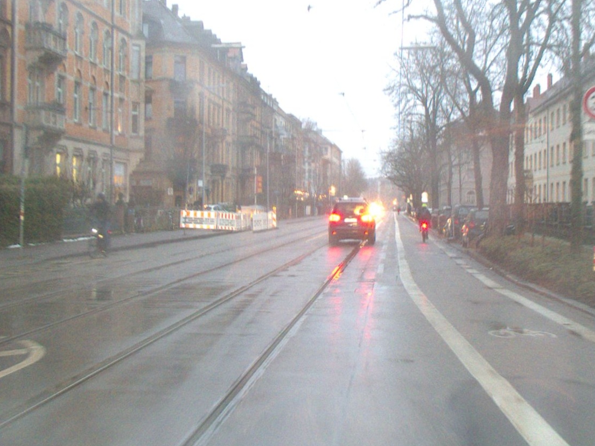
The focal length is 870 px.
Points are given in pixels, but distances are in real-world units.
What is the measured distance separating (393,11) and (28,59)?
21355mm

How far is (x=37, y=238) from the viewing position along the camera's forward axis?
100 feet

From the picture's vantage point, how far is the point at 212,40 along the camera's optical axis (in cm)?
4988

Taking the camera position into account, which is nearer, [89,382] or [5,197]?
[89,382]

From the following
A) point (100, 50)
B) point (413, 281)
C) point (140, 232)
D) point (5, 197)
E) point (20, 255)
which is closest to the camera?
point (413, 281)

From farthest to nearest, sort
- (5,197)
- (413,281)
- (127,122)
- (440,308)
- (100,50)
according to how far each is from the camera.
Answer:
(127,122)
(100,50)
(5,197)
(413,281)
(440,308)

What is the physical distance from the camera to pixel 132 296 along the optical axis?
199 feet

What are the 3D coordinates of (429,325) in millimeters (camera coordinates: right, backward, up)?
(1672, -11054, -1243)

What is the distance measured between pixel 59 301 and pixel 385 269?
8294 millimetres

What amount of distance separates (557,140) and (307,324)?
6621 millimetres

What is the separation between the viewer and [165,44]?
258ft

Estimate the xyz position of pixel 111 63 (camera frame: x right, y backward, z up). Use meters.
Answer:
(-12.11, -56.31, 9.93)

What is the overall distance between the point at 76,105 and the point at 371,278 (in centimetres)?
3608

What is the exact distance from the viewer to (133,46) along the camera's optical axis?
6051 cm

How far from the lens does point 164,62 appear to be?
79194mm

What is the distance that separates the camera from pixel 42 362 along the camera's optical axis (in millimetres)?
8517

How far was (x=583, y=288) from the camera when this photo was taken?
48.7 ft

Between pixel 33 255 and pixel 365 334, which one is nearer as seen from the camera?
pixel 365 334

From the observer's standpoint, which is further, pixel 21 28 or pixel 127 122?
pixel 127 122

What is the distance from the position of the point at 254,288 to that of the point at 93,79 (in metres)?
15.9

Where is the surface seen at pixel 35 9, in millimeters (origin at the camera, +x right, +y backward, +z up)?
(-13489, -44506, 10486)

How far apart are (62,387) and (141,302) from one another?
4321 centimetres

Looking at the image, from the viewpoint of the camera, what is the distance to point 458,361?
863cm
